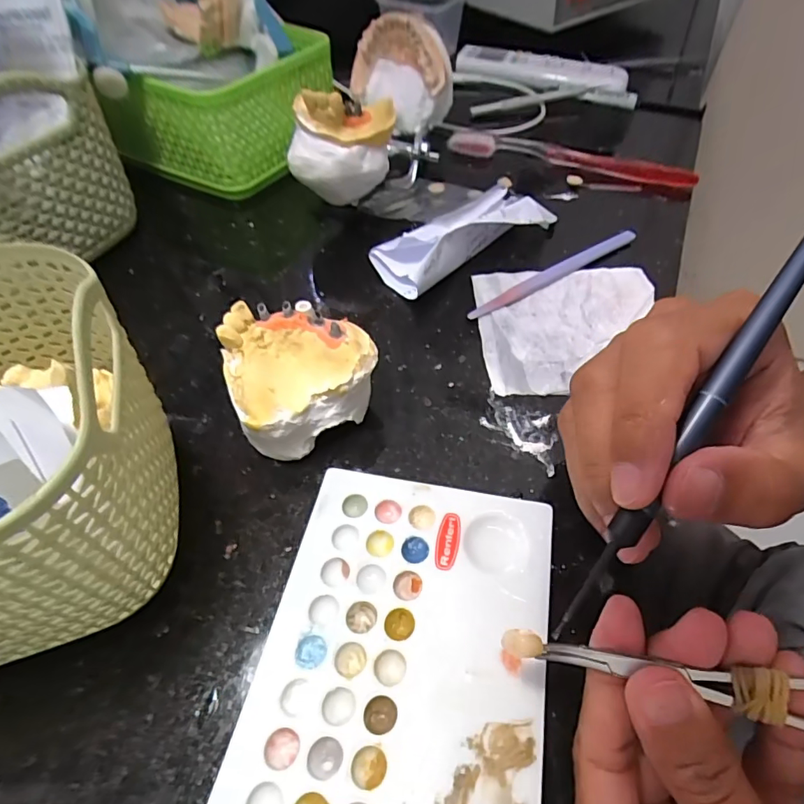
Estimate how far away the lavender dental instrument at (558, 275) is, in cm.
29.7
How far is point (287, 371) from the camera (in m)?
0.196
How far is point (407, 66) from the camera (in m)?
0.337
